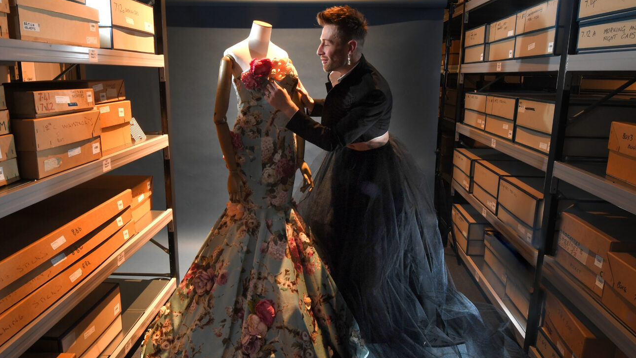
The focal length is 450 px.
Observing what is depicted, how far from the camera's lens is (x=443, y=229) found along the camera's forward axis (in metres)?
3.40

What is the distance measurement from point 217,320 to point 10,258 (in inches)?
32.8

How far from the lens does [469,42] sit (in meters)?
3.22

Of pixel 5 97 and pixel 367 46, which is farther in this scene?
pixel 367 46

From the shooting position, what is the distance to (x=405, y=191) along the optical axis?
88.5 inches

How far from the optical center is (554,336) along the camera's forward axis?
6.70ft

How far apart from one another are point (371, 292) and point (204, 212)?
2.05m

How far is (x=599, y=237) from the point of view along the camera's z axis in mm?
1738

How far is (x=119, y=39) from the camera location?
2013mm

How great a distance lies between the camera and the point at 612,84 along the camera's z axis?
3150 mm

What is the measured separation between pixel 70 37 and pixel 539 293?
232cm

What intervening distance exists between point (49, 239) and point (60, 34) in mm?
733

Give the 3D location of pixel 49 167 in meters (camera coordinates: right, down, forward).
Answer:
(-0.94, -0.04, 1.57)

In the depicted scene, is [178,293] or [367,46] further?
[367,46]

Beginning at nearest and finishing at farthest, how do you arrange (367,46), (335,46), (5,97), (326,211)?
(5,97) < (335,46) < (326,211) < (367,46)

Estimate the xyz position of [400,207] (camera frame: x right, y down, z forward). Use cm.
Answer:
(41, 14, 220)

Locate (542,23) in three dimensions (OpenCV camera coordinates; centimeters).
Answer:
(110, -76, 217)

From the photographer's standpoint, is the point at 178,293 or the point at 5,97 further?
the point at 178,293

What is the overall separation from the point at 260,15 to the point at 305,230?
2042 mm

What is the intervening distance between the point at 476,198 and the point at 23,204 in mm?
2586

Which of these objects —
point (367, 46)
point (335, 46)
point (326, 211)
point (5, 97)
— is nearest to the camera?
point (5, 97)

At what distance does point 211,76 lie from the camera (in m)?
3.55

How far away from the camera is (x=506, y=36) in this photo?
2603mm
